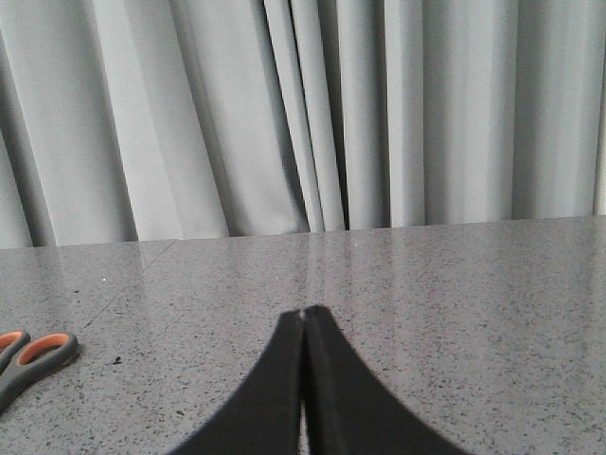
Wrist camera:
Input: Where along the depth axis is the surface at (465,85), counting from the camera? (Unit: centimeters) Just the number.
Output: 59.9
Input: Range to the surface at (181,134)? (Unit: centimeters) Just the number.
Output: 61.4
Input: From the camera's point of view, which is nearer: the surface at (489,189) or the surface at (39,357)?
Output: surface at (39,357)
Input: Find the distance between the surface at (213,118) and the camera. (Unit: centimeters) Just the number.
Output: 64.5
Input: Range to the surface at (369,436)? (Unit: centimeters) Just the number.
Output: 6.3
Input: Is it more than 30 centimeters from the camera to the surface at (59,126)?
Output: Yep
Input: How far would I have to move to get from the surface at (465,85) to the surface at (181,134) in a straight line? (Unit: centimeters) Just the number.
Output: 37.4
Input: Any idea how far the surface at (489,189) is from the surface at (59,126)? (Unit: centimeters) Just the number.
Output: 57.9
